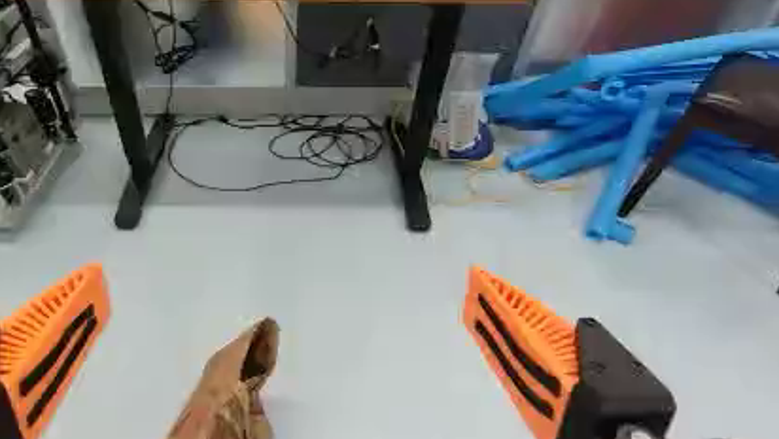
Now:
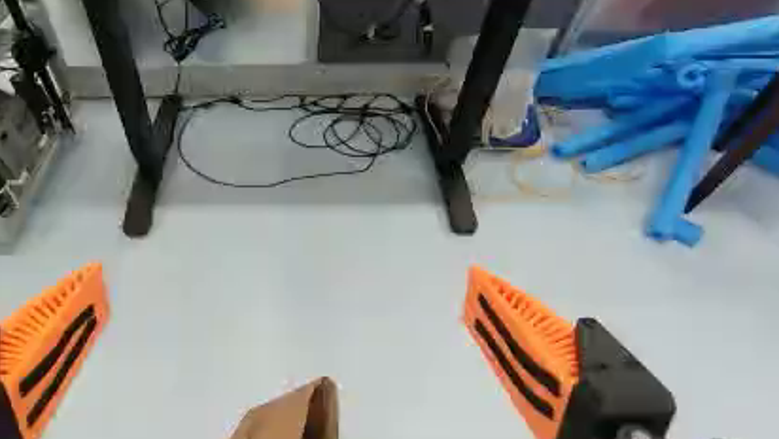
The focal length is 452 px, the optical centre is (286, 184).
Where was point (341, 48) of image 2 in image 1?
[310, 68]
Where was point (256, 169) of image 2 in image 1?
[237, 176]
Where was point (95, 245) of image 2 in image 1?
[90, 237]
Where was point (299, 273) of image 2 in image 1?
[269, 262]
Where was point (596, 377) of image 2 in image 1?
on the gripper
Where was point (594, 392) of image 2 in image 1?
on the gripper
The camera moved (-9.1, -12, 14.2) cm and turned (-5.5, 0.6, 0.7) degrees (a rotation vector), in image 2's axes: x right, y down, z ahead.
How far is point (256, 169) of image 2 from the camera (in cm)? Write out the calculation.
Match in image 1: (237, 176)
Lens distortion: small
Corrected for the turn = (237, 176) rotated by (5.5, -0.6, -0.7) degrees = (232, 133)
Disparity in y = 133 - 169 = -36 px
Pixels from centre = 133 - 184 = -51 px
Depth = (focal length * move down - pixels from centre * move ahead) / disparity = (452 * (-12) - (-51) * 14.2) / (-36) = (-5424 - (-724.2)) / (-36) = -4699.8 / (-36) = 130.6 cm
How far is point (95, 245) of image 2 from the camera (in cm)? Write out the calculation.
Match in image 1: (90, 237)
Lens distortion: small
Corrected for the turn = (90, 237) rotated by (5.5, -0.6, -0.7) degrees = (86, 196)
Disparity in y = 196 - 245 = -49 px
Pixels from centre = 196 - 184 = 12 px
Depth = (focal length * move down - pixels from centre * move ahead) / disparity = (452 * (-12) - 12 * 14.2) / (-49) = (-5424 - 170.4) / (-49) = -5594.4 / (-49) = 114.2 cm
